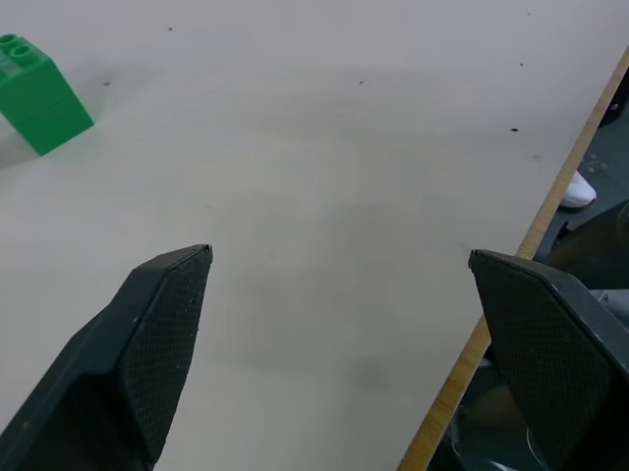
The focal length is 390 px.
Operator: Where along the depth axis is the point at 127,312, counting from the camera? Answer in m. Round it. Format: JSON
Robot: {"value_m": 0.06}
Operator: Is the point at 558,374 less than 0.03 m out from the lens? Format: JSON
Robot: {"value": false}
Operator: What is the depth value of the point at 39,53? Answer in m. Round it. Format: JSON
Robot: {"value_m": 0.18}
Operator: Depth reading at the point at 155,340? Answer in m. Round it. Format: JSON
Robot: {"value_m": 0.07}
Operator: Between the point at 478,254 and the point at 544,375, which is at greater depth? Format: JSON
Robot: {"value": "point at 478,254"}
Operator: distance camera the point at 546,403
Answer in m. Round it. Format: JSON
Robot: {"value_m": 0.07}
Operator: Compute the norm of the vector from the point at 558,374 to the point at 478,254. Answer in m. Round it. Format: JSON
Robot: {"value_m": 0.04}
